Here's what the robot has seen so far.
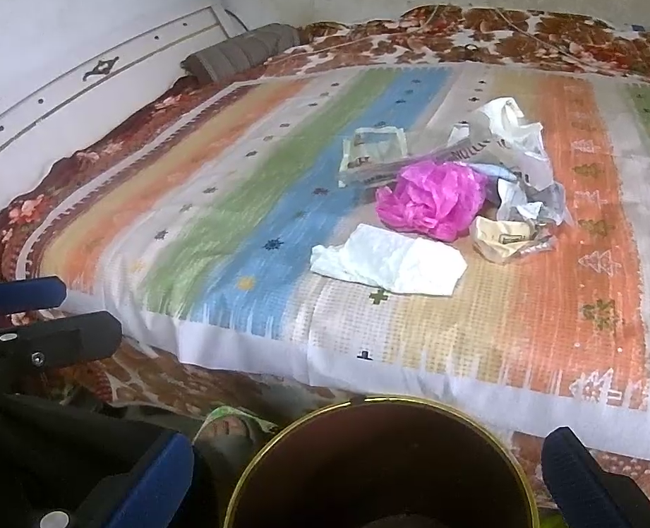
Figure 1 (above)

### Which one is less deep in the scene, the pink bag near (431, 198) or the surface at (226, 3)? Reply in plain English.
Between the pink bag near (431, 198) and the surface at (226, 3), the lens is nearest to the pink bag near (431, 198).

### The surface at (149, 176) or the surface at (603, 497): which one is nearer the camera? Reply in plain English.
Of the two, the surface at (149, 176) and the surface at (603, 497), the one nearest the camera is the surface at (603, 497).

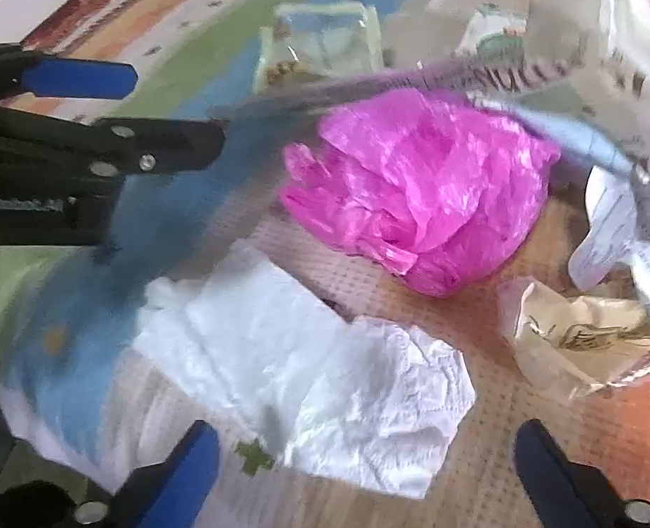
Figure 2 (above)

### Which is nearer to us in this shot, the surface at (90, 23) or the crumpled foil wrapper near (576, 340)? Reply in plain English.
Weighing the surface at (90, 23) against the crumpled foil wrapper near (576, 340) for camera distance, the nearer is the crumpled foil wrapper near (576, 340).

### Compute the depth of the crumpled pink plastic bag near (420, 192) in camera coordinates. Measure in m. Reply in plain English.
Seen from the camera, the crumpled pink plastic bag near (420, 192) lies at a depth of 0.137 m.

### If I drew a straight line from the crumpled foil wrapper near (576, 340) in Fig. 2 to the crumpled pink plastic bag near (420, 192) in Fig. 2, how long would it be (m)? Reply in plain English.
Between the crumpled foil wrapper near (576, 340) in Fig. 2 and the crumpled pink plastic bag near (420, 192) in Fig. 2, the distance is 0.073 m.

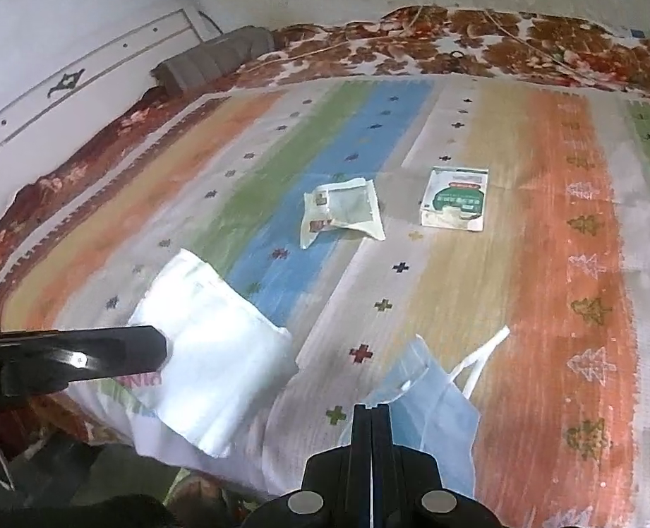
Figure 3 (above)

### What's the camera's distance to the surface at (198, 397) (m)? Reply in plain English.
The surface at (198, 397) lies at roughly 0.166 m from the camera.

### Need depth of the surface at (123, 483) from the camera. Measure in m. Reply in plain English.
The surface at (123, 483) has a depth from the camera of 0.869 m.

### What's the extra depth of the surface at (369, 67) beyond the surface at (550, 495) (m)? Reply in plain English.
Along the depth axis, the surface at (369, 67) lies beyond the surface at (550, 495) by 0.758 m.

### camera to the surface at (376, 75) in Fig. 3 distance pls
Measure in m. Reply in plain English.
Measured from the camera, the surface at (376, 75) in Fig. 3 is 0.940 m away.

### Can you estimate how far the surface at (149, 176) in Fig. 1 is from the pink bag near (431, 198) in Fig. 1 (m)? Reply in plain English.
The 3D distance between the pink bag near (431, 198) in Fig. 1 and the surface at (149, 176) in Fig. 1 comes to 0.599 m.

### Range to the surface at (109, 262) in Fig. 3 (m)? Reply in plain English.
From where the picture was taken, the surface at (109, 262) in Fig. 3 is about 0.580 m away.

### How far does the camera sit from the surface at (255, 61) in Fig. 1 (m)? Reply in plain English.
Seen from the camera, the surface at (255, 61) in Fig. 1 lies at a depth of 1.323 m.

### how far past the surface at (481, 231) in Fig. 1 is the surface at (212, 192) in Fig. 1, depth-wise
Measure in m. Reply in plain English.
The camera's distance to the surface at (212, 192) in Fig. 1 is greater than its distance to the surface at (481, 231) in Fig. 1 by 0.264 m.

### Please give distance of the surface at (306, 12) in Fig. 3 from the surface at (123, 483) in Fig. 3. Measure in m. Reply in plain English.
The segment joining the surface at (306, 12) in Fig. 3 and the surface at (123, 483) in Fig. 3 has a length of 1.487 m.

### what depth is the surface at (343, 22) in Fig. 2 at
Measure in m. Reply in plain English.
The camera is separated from the surface at (343, 22) in Fig. 2 by 0.246 m.

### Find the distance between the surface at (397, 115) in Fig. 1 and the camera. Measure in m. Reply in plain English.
The range from the camera to the surface at (397, 115) in Fig. 1 is 0.726 m.

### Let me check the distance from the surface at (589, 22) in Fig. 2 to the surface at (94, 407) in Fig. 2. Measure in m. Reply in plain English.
The surface at (589, 22) in Fig. 2 and the surface at (94, 407) in Fig. 2 sit about 0.256 m from each other.

